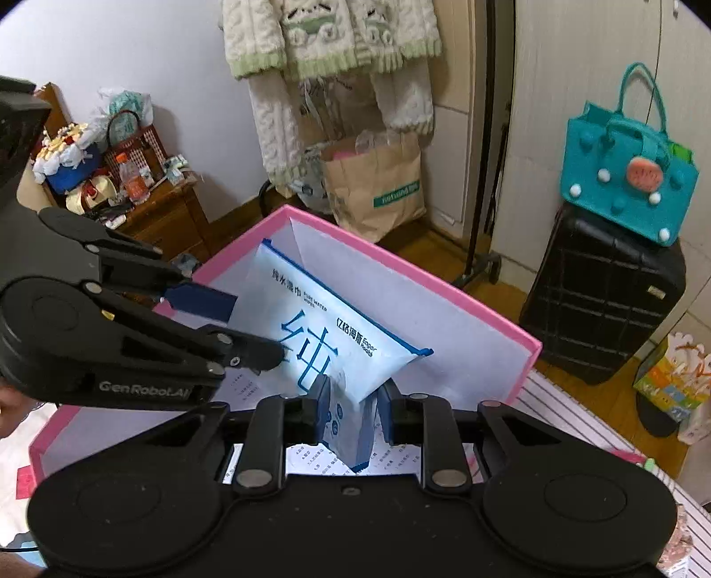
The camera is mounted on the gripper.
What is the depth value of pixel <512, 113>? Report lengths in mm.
681
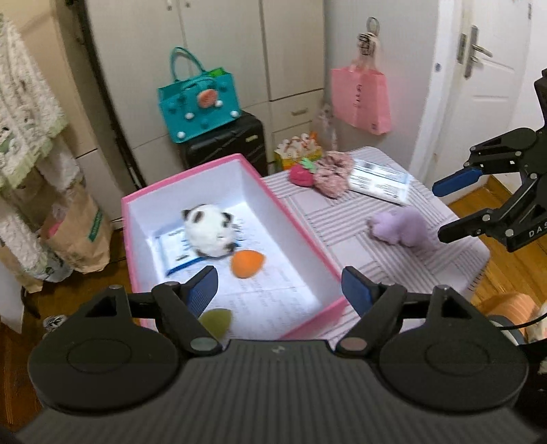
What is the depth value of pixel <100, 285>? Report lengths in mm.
1075
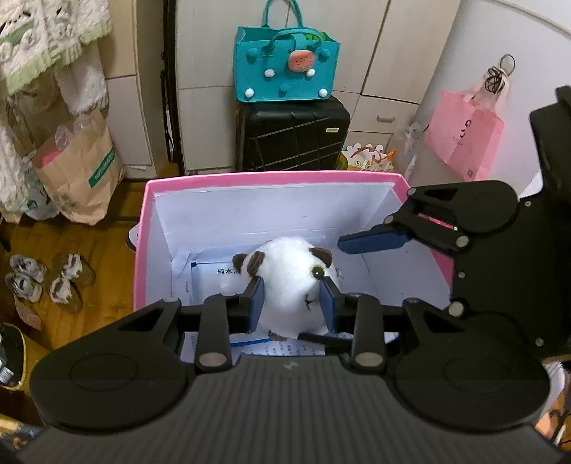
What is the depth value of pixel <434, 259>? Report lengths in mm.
184
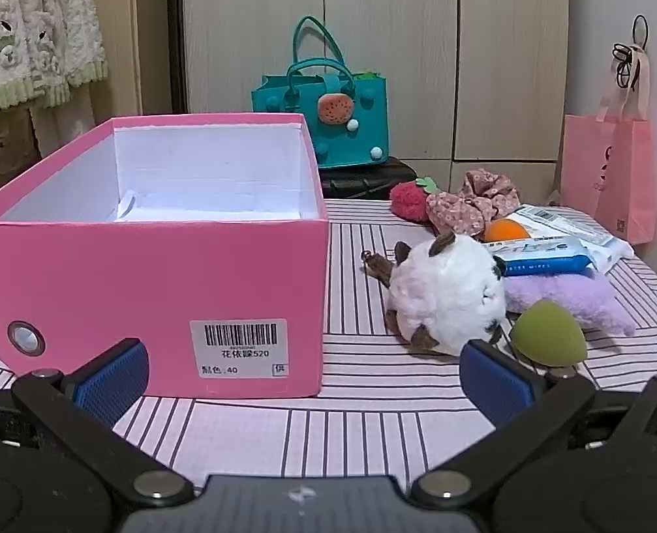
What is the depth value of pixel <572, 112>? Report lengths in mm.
1232
